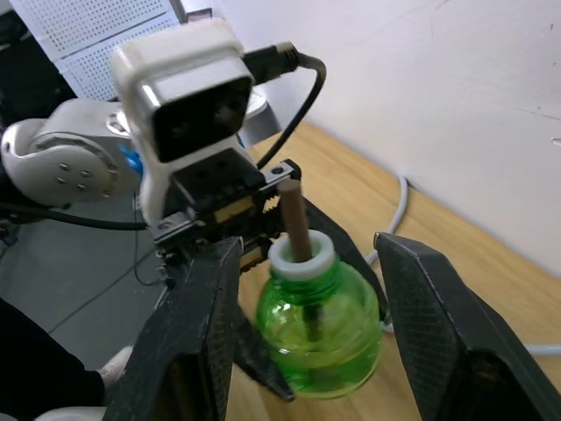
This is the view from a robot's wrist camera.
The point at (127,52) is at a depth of 10.4 cm.
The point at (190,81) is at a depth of 11.2 cm.
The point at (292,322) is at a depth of 11.3 cm.
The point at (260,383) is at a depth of 11.7 cm.
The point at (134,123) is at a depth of 13.3 cm.
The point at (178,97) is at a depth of 11.4 cm.
